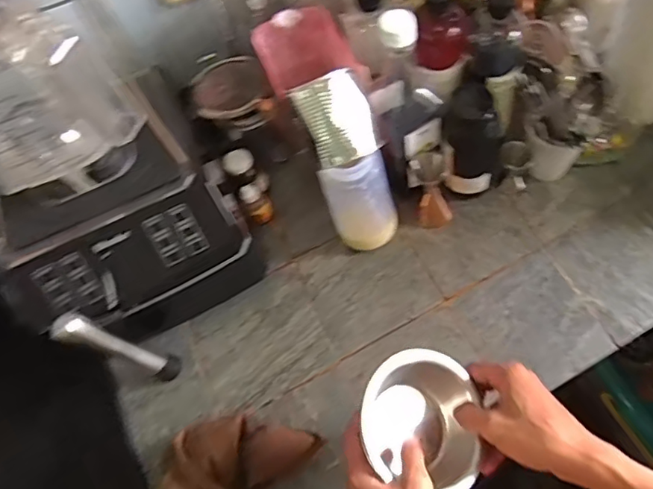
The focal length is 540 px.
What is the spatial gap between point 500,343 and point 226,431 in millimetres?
326

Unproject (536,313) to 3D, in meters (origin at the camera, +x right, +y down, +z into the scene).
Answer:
(0.262, 0.086, 0.652)

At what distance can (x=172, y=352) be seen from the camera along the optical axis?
72.5cm

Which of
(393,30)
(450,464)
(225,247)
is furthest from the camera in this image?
(225,247)

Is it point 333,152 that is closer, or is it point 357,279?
point 333,152

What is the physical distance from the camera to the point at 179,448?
2.023 feet

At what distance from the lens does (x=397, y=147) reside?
615 mm

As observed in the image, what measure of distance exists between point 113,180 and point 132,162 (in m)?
0.026

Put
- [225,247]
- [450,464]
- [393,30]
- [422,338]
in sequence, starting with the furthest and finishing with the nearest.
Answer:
1. [422,338]
2. [225,247]
3. [450,464]
4. [393,30]

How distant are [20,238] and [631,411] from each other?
1.142m

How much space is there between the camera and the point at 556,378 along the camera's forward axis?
62.8 centimetres

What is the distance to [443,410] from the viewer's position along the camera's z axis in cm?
55.1

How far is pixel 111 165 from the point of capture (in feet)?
1.904

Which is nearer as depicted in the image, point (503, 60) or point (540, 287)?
point (503, 60)

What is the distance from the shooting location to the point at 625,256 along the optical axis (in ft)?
2.157

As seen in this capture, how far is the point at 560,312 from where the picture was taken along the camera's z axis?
648mm

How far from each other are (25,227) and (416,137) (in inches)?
16.07

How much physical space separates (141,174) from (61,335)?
173mm

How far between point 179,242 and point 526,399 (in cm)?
37.1

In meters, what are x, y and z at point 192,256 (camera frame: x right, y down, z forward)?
(-0.136, 0.009, 0.594)

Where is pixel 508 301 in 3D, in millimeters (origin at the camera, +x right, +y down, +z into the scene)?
(229, 71, 660)

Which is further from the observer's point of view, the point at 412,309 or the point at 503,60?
the point at 412,309

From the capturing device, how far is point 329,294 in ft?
2.347
